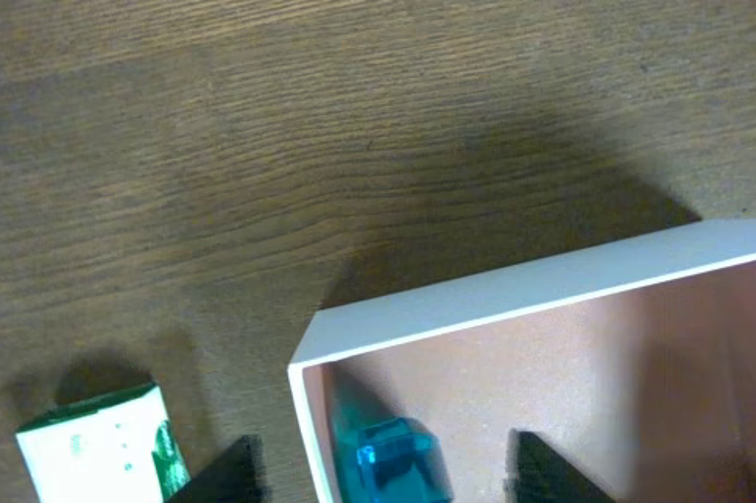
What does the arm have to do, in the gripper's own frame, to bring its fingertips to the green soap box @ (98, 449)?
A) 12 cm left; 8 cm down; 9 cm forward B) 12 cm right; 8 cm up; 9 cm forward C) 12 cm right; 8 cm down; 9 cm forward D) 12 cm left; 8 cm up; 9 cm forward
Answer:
A
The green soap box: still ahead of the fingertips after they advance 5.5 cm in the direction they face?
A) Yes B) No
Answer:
A
